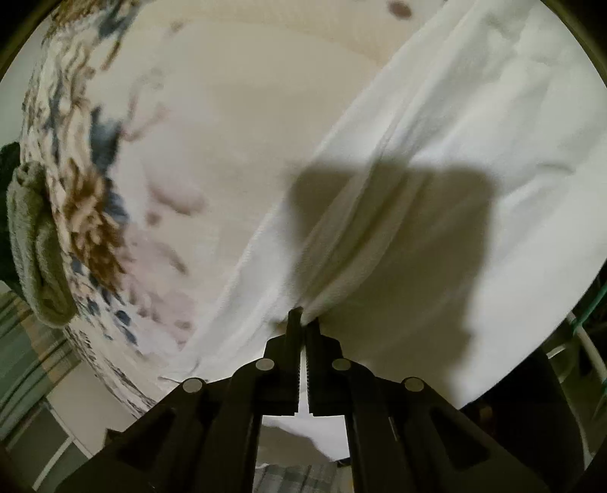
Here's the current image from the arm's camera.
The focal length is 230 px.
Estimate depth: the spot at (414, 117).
Approximately 7 centimetres.

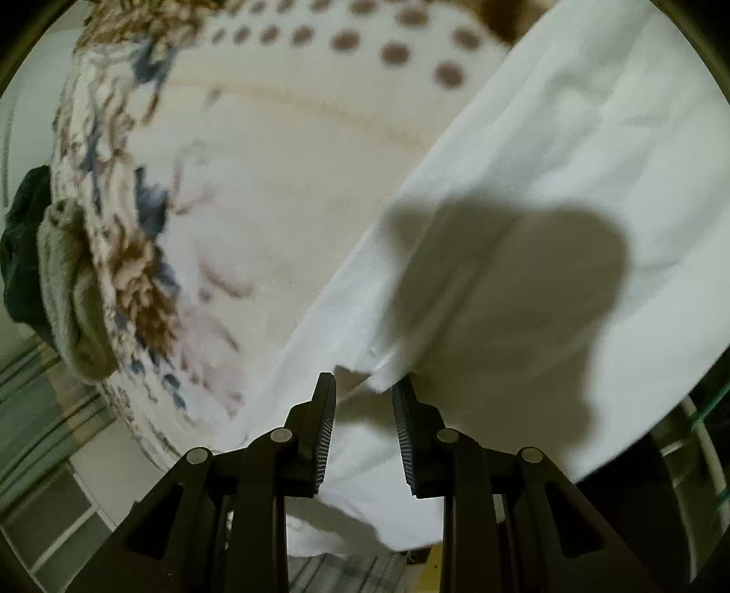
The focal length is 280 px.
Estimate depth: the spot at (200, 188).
Approximately 14 centimetres.

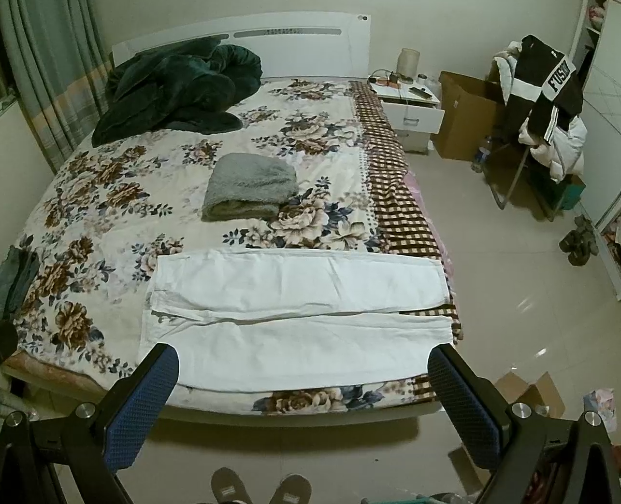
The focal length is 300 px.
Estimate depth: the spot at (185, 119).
Approximately 128 centimetres.

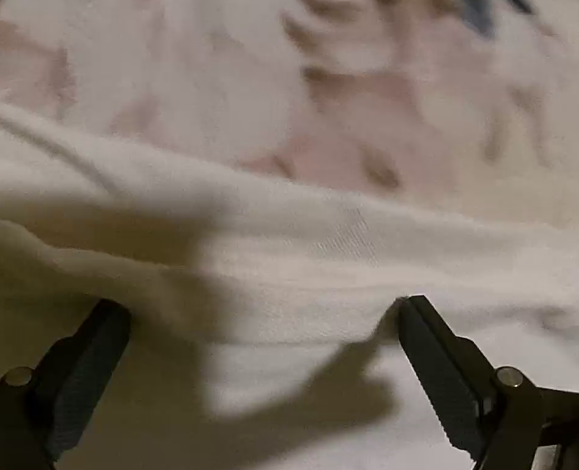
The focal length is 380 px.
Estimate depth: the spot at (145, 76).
Approximately 10 centimetres.

